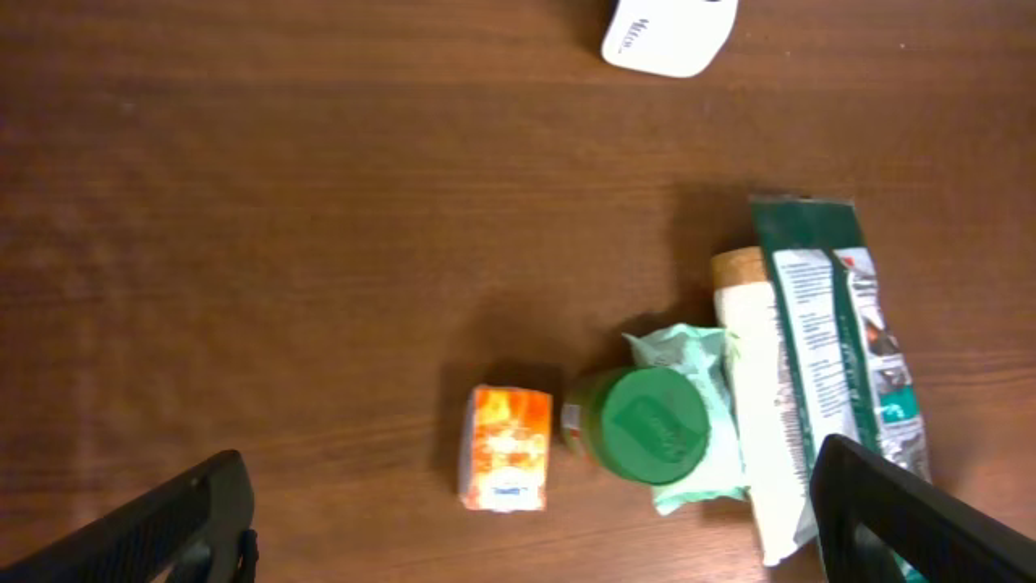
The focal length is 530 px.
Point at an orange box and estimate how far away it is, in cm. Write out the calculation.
Location: (505, 446)
Edges: (500, 511), (510, 387)
Apparent size = √((510 - 500)² + (511 - 387)²) = 124 px
Real size ≈ 7.6 cm
Distance from the camera = focal length × real size / apparent size = 530 × 7.6 / 124 = 32.5 cm
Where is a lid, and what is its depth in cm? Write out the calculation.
Location: (653, 439)
Edges: (640, 480), (666, 369)
Apparent size = √((666 - 640)² + (480 - 369)²) = 114 px
Real size ≈ 6.3 cm
Distance from the camera = focal length × real size / apparent size = 530 × 6.3 / 114 = 29.3 cm
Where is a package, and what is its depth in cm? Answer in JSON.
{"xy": [682, 348], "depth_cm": 37.0}
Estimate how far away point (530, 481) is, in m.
0.329
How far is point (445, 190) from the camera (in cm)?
38.5
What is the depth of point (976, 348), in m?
0.457
